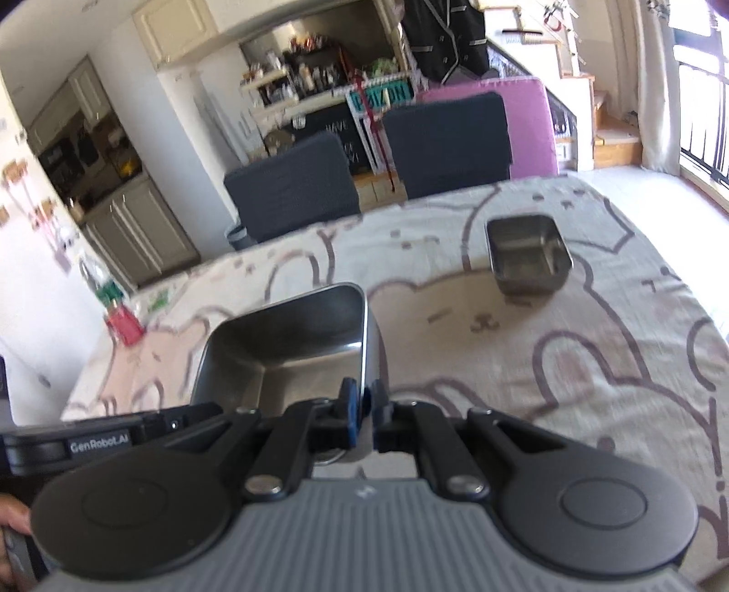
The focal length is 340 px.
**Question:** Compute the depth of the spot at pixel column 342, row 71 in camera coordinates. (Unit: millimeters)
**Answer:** about 1722 millimeters

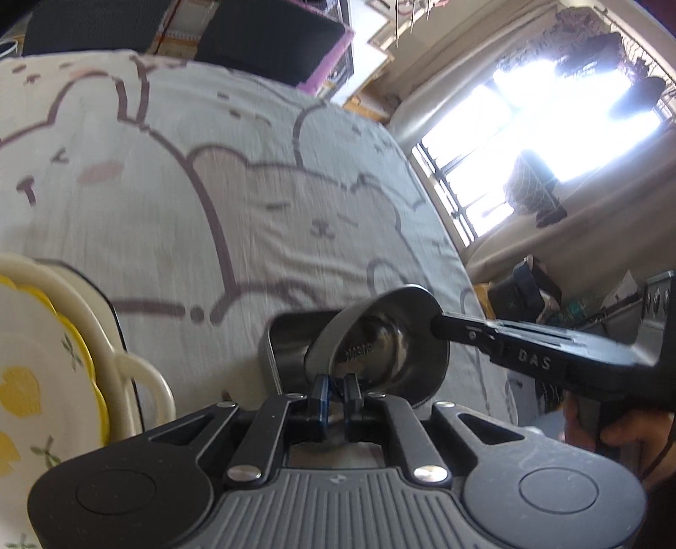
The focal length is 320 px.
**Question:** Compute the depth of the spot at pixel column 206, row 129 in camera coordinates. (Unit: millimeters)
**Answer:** about 312 millimeters

